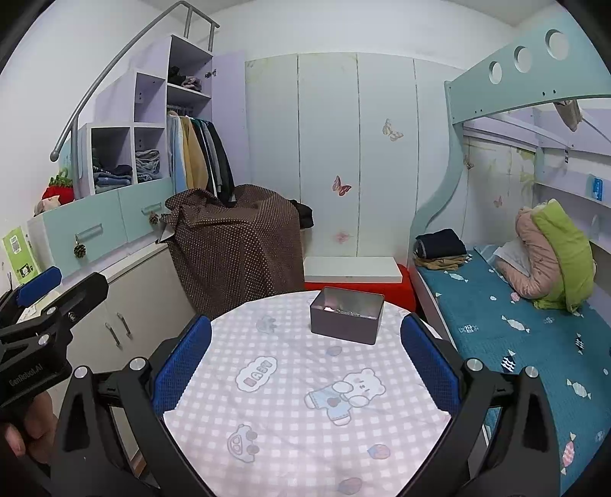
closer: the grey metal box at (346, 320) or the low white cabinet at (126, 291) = grey metal box
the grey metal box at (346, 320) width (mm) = 145
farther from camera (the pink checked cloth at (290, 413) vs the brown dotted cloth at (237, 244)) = brown dotted cloth
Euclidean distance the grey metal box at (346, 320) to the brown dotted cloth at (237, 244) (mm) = 598
